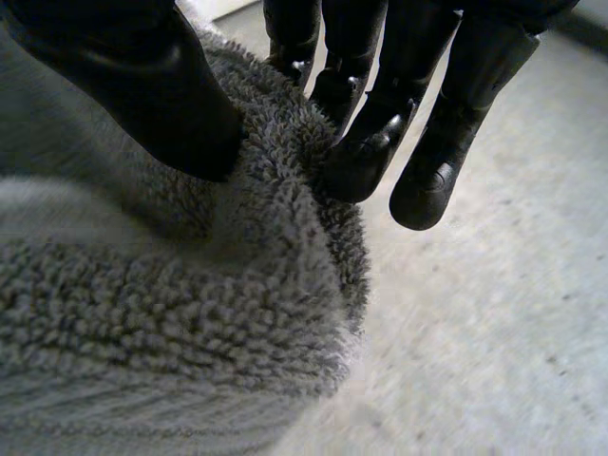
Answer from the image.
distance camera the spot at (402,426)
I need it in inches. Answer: 20.9 inches
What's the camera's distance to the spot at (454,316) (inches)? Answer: 24.7 inches
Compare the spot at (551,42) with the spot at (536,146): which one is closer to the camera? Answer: The spot at (536,146)
